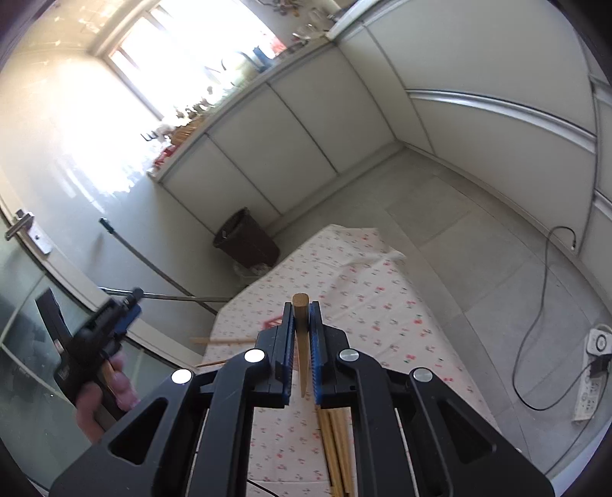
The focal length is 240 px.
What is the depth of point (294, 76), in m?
0.911
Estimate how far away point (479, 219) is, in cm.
63.6
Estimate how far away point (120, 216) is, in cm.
79.2
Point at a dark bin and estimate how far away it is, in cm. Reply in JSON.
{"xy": [241, 237], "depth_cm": 109.7}
